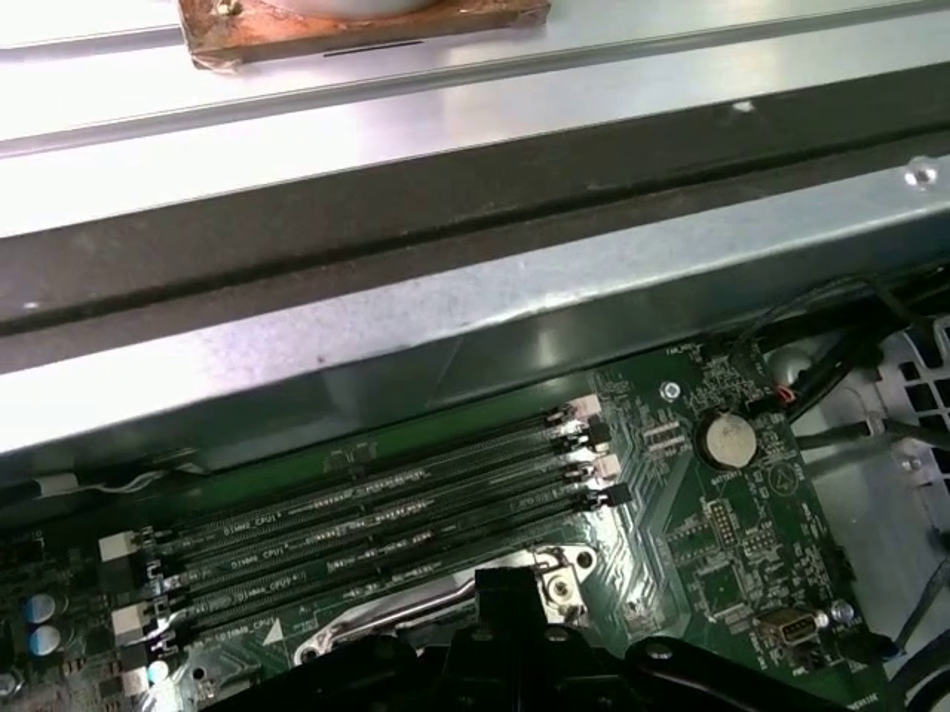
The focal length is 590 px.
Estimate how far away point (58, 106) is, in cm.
22.8
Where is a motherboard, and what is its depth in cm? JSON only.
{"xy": [641, 478], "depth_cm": 21.2}
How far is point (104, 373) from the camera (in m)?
0.051
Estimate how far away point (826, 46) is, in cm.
29.6
